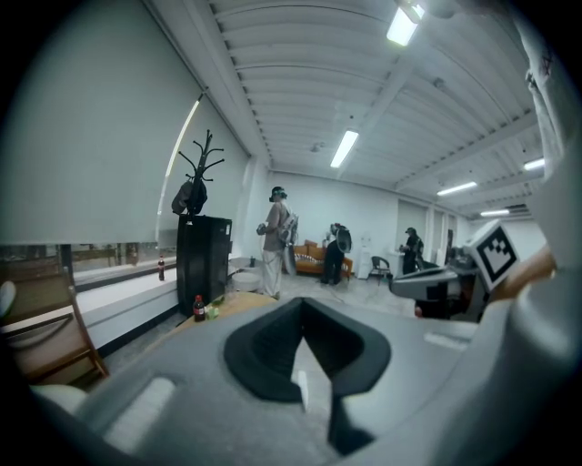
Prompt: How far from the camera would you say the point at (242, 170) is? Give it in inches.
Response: 97.3

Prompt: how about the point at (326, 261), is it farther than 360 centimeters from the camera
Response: no

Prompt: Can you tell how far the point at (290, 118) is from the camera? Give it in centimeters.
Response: 186.9

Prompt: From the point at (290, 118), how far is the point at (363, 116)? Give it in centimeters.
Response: 112.4

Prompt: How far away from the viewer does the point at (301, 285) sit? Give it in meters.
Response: 2.463

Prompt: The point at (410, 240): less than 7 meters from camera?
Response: yes

